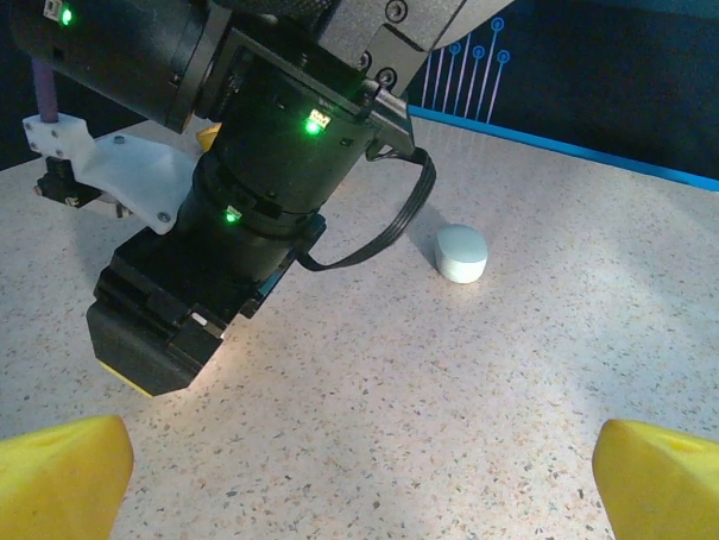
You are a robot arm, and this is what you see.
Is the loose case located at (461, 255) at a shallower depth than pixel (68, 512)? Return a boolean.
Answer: False
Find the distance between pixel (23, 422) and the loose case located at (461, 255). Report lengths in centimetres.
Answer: About 31.2 cm.
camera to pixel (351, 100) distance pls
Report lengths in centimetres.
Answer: About 15.4 cm.
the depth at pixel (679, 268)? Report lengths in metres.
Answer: About 0.419 m.
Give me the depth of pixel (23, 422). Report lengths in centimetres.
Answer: About 25.8 cm.
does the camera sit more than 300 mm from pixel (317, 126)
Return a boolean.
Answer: False
